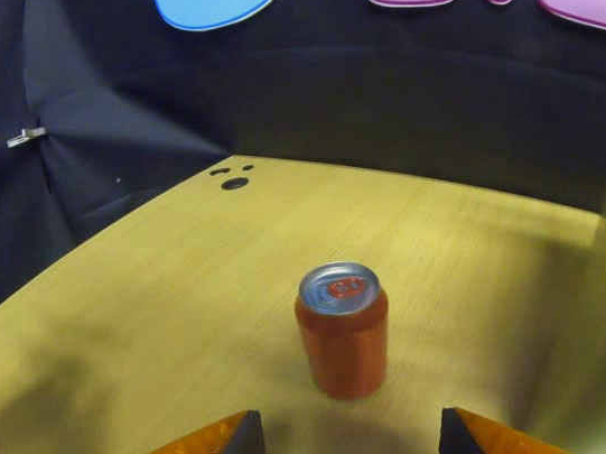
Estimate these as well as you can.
Prompt: Is the breadth of the pop can smaller than 0.11 m?
Response: Yes.

Prompt: Could you estimate how far the pop can is from the camera? Answer in meters. Use a full sentence.
Response: In this image, the depth of the pop can is roughly 0.220 m.

